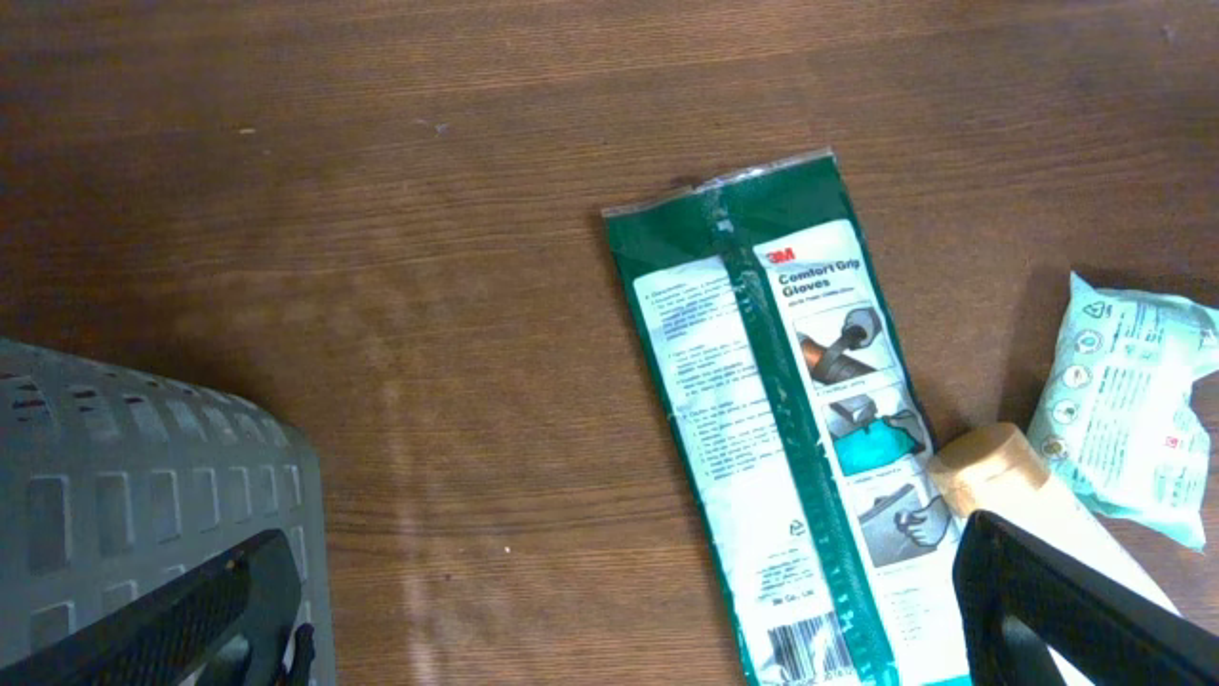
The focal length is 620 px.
Query: Before the grasp: does the tan cap fit within a 11 centimeters grip aperture?
Result: yes
Query: How far back from the lens is the tan cap, in centimeters? Just the number.
Result: 29.4
Query: Estimate depth: the packet at (764, 324). I need it in centimeters. Just the number.
Result: 33.9
Query: What's the depth of the grey slotted bin in this frame, in centimeters? Just the number.
Result: 21.6
